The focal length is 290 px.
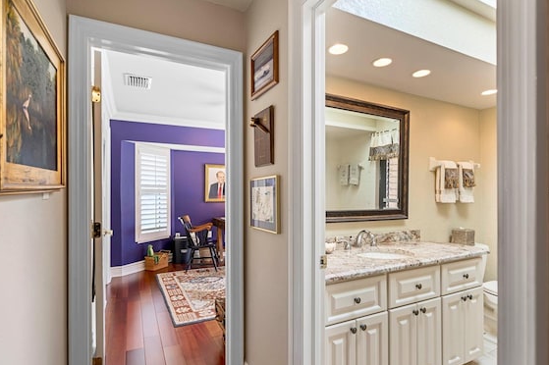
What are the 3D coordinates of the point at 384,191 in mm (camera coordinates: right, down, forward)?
(939, 83, 2479)

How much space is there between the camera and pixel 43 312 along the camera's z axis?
3.53 feet

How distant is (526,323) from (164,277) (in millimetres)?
4390

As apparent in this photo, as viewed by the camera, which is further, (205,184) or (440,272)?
(205,184)

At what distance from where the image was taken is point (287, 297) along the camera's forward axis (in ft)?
4.58

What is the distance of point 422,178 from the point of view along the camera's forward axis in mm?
2682

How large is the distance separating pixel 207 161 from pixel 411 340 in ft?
15.0

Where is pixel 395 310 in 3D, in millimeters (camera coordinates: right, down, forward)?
(717, 764, 1700)

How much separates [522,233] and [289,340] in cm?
113

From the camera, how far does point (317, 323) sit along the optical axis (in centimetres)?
133

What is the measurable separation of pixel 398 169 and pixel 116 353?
9.08 feet

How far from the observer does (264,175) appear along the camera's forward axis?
166 centimetres

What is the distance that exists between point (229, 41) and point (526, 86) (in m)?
1.70

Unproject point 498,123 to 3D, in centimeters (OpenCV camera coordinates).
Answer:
(46, -12, 60)

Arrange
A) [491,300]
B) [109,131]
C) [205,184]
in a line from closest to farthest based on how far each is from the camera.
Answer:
[491,300] → [109,131] → [205,184]

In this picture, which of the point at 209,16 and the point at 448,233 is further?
the point at 448,233

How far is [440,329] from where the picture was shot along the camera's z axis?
1.89 meters

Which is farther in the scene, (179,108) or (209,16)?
(179,108)

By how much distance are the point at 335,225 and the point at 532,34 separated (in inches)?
72.3

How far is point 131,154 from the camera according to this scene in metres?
4.61

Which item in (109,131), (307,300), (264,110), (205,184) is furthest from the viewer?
(205,184)

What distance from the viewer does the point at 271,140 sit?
1.56 m

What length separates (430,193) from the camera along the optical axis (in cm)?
271
